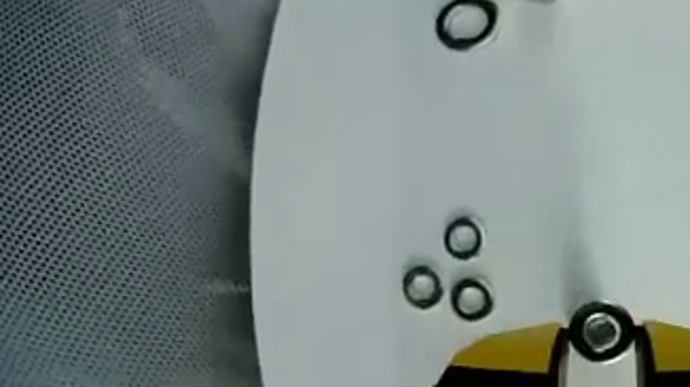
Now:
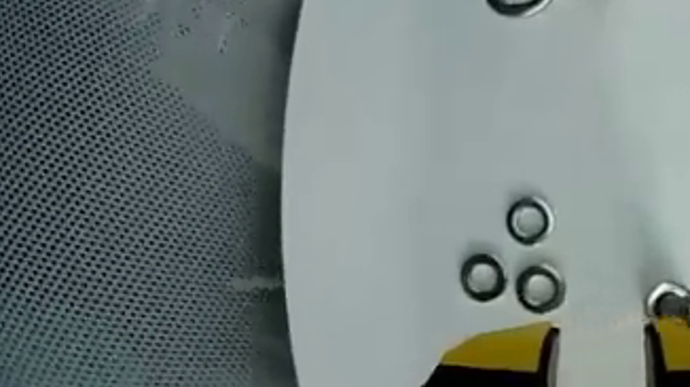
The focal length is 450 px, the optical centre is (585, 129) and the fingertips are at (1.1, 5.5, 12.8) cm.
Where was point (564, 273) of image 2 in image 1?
[494, 285]
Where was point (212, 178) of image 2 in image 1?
[187, 187]
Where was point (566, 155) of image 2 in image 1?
[504, 179]
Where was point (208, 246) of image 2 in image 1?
[183, 251]
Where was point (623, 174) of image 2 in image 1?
[553, 198]
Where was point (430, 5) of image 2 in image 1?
[389, 34]
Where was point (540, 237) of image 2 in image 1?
[474, 253]
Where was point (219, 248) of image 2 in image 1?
[192, 253]
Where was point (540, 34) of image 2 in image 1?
[486, 66]
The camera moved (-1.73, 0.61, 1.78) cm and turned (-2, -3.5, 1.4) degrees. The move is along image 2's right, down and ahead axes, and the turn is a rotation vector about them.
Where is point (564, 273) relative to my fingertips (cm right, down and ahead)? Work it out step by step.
In image 1: (494, 285)
Lens distortion: too large to triangulate
Depth by eye ≈ 16.8 cm
Right of the camera ≈ -0.8 cm
Down from the camera ≈ 5.6 cm
From the fingertips = (right, down, depth) - fingertips = (-0.8, 5.6, 16.8) - (1.1, 5.5, 12.8) = (-1.9, 0.1, 4.0) cm
Would the fingertips close on that exact spot? no
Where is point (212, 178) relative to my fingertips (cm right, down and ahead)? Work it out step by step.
In image 1: (187, 187)
Lens distortion: too large to triangulate
Depth by eye ≈ 17.0 cm
Right of the camera ≈ -19.1 cm
Down from the camera ≈ 2.5 cm
From the fingertips = (right, down, depth) - fingertips = (-19.1, 2.5, 17.0) - (1.1, 5.5, 12.8) = (-20.2, -3.0, 4.2) cm
Would the fingertips close on that exact spot? no
